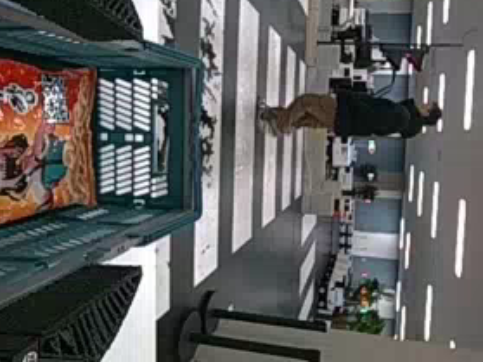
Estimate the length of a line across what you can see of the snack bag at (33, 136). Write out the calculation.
Actual size ≈ 14.8 cm
Endpoints: (33, 66), (33, 213)
Apparent size = 213 - 66 = 147 px
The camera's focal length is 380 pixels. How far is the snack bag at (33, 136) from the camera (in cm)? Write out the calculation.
Distance from the camera = focal length * actual size / apparent size = 380 * 14.8 / 147 = 38.3 cm
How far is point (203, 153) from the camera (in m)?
2.609
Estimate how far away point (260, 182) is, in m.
4.069
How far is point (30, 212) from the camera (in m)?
0.371
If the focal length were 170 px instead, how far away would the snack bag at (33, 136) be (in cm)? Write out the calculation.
Distance from the camera = focal length * actual size / apparent size = 170 * 14.8 / 147 = 17.1 cm
